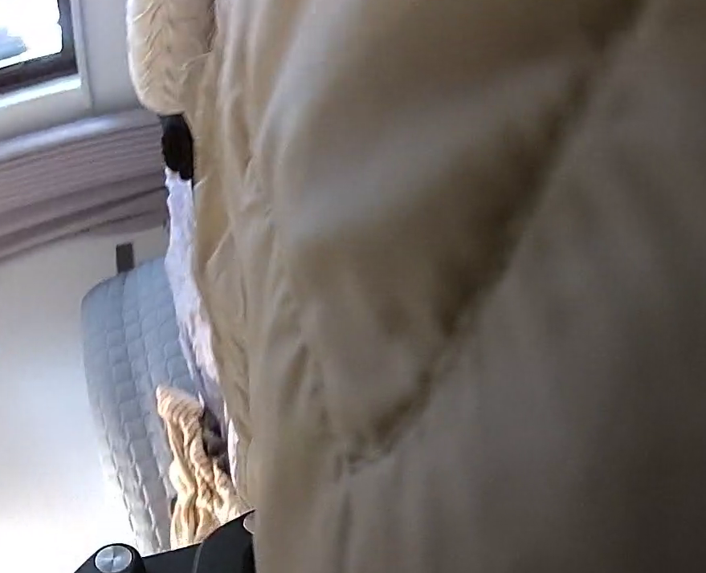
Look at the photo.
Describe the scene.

A large tan, stitched fabric fills the right side and centre of the view, close to the camera. At the left are a grey quilted panel, some cream and peach knitted fabric, a pale wall and part of a bright window. A black part with a round silver piece shows at the bottom edge.

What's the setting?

Indoors, apparently a bedroom

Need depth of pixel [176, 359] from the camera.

1.55 m

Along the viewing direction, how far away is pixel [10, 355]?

1.71 m

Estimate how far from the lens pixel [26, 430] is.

1.55 m

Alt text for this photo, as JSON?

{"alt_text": "Close-up of tan quilted fabric filling most of the view, with a grey padded panel, knitted fabric and part of a window at the left."}

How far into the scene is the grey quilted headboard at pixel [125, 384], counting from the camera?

1.53 m

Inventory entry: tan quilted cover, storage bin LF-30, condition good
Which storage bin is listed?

LF-30

